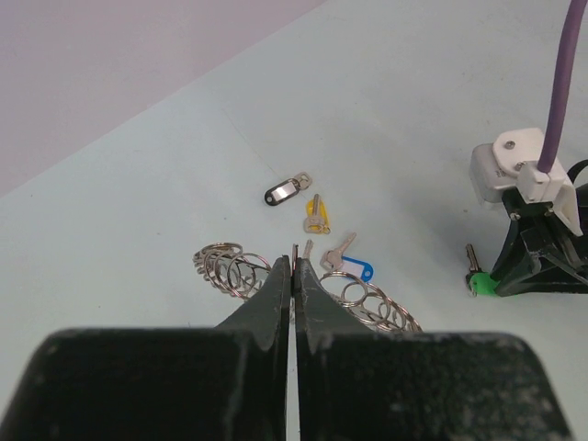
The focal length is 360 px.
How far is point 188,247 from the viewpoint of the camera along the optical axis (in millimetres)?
457

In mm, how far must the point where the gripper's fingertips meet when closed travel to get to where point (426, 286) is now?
268

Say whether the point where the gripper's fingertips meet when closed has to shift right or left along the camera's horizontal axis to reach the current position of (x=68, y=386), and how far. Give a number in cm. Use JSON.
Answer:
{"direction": "left", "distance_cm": 1.8}

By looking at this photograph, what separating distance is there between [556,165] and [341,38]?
18.31 inches

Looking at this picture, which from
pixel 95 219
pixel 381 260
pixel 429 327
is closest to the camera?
pixel 429 327

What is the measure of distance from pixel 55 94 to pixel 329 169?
0.406m

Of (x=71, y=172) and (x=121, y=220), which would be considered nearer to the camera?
(x=121, y=220)

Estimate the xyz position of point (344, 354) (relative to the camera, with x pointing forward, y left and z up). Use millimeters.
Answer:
(33, -4, -12)

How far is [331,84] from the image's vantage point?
539 mm

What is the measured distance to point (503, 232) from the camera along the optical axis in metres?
0.383

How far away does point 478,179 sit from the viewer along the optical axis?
241 millimetres

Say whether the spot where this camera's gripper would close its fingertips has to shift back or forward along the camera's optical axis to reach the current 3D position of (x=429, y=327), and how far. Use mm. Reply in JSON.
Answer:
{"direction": "forward", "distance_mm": 206}

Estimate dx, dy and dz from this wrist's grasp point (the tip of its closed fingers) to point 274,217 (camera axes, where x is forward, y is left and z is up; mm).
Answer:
(303, 27, 25)

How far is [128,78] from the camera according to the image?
546mm

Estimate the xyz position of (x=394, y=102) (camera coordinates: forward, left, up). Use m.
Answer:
(0.498, -0.136, 0.168)

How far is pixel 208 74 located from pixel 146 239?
30.7 cm

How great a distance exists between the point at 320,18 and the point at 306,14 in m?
0.031

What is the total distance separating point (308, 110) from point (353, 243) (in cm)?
22.3

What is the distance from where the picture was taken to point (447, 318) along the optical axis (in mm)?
356

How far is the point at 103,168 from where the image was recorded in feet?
1.821

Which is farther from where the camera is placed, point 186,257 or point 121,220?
point 121,220

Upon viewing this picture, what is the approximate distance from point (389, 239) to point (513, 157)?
197 millimetres

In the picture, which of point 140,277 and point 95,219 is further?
point 95,219

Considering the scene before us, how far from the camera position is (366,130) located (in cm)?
48.6

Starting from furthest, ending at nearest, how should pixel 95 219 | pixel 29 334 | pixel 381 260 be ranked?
pixel 95 219, pixel 29 334, pixel 381 260

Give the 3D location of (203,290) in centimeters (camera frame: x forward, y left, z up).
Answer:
(42.5, 11.1, -8.0)

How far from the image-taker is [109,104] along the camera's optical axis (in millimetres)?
559
